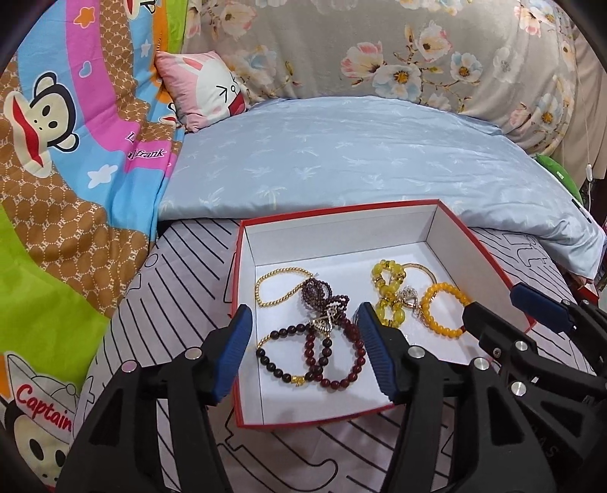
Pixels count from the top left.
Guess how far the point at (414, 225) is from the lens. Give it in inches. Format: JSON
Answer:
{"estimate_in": 10.2}
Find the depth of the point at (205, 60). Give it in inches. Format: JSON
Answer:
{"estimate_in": 23.6}
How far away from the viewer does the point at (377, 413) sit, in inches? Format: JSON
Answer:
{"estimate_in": 5.5}
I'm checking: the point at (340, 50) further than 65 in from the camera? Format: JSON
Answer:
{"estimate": false}
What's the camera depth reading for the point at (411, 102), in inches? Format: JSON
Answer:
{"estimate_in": 32.5}
